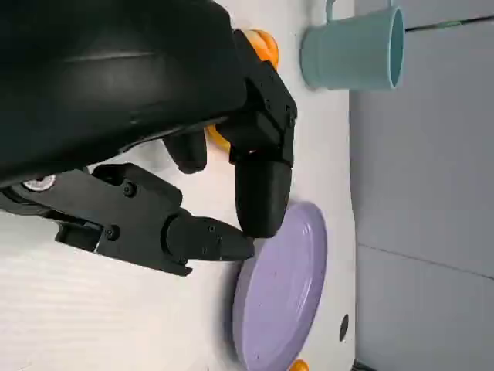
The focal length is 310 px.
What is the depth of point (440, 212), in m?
0.473
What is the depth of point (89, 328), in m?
0.174
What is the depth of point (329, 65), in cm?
30.9
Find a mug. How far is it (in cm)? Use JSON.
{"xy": [353, 53], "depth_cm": 28.4}
